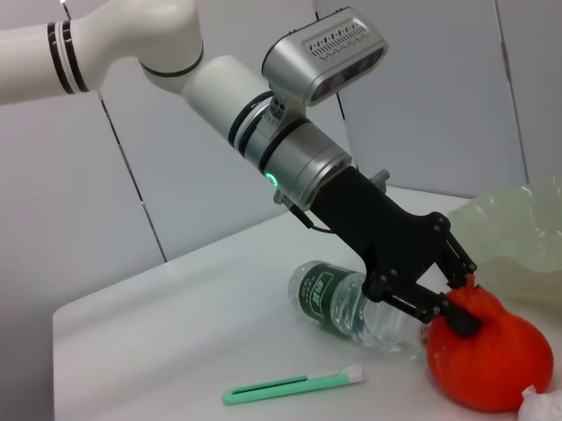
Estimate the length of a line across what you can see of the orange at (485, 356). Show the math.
Real size ~ 7.5 cm
Opposite edges: (453, 400), (516, 315)
Apparent size = sqrt((516 - 453)**2 + (400 - 315)**2) = 106 px
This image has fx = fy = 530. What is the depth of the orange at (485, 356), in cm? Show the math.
Depth = focal length * real size / apparent size = 530 * 7.5 / 106 = 37.5 cm
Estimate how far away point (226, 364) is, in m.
0.541
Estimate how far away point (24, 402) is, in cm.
89.5
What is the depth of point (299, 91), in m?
0.356
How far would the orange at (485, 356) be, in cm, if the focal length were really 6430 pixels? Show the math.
Depth = focal length * real size / apparent size = 6430 * 7.5 / 106 = 455.0 cm
